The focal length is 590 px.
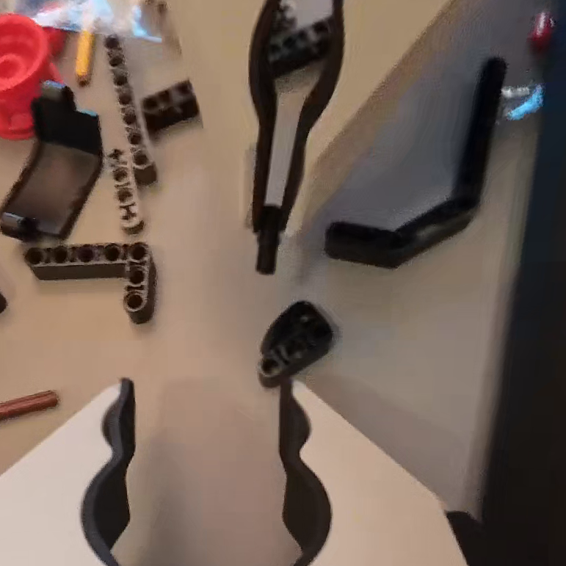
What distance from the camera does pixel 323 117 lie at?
12.9 centimetres

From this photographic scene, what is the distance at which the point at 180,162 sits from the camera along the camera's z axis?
0.21 meters

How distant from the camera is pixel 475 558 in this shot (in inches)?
3.18

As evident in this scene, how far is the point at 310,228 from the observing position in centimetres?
19.4

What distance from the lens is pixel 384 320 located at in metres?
0.18

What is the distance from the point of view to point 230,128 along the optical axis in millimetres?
133

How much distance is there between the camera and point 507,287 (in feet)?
0.60
